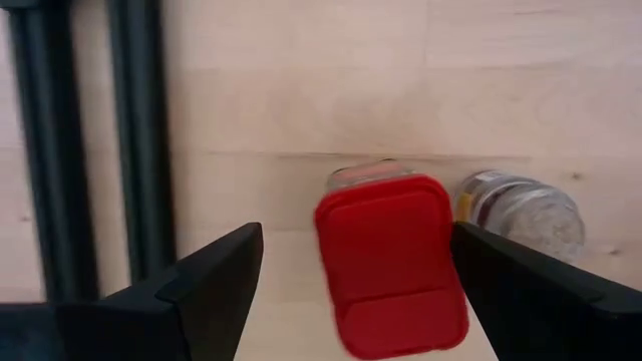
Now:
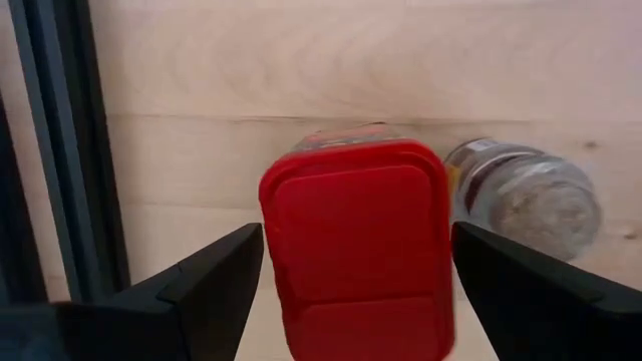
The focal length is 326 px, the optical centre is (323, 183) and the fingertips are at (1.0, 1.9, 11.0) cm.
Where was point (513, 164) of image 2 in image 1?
[515, 191]
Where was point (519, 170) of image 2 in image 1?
[520, 196]
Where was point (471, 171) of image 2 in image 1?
[482, 197]
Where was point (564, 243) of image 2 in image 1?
[558, 250]
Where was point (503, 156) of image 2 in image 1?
[506, 185]
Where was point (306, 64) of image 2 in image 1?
[339, 112]
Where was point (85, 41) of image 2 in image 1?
[162, 92]
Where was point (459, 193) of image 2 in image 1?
[473, 213]
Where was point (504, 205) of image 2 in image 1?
[510, 222]
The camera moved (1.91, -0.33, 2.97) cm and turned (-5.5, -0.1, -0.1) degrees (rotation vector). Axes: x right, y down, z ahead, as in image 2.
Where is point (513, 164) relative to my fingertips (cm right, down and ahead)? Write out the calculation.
Same point in image 1: (515, 191)
Lens distortion: small
Corrected for the turn = (515, 191) rotated by (5.5, 0.1, 0.1) degrees = (516, 160)
Shift in y = 160 - 164 = -4 px, too small to triangulate
Depth ~ 10.5 cm
Right of the camera = (x - centre x) * depth / focal length = (513 - 323) * 10.5 / 326 = 6.1 cm
Down from the camera = (y - centre y) * depth / focal length = (164 - 183) * 10.5 / 326 = -0.6 cm
From the fingertips = (right, down, depth) - fingertips = (6.1, -0.6, 10.5) - (1.0, 1.9, 11.0) = (5.1, -2.5, -0.5) cm
Between the fingers? no
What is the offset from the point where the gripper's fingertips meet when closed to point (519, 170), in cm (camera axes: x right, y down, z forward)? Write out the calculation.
Same point in image 1: (520, 196)
Lens distortion: small
Corrected for the turn = (520, 196) rotated by (5.5, 0.1, 0.1) degrees = (521, 165)
Shift in y = 165 - 170 = -5 px, too small to triangulate
Depth ~ 10.0 cm
Right of the camera = (x - centre x) * depth / focal length = (519 - 323) * 10.0 / 326 = 6.0 cm
Down from the camera = (y - centre y) * depth / focal length = (170 - 183) * 10.0 / 326 = -0.4 cm
From the fingertips = (right, down, depth) - fingertips = (6.0, -0.4, 10.0) - (1.0, 1.9, 11.0) = (5.0, -2.3, -1.0) cm
Between the fingers? no
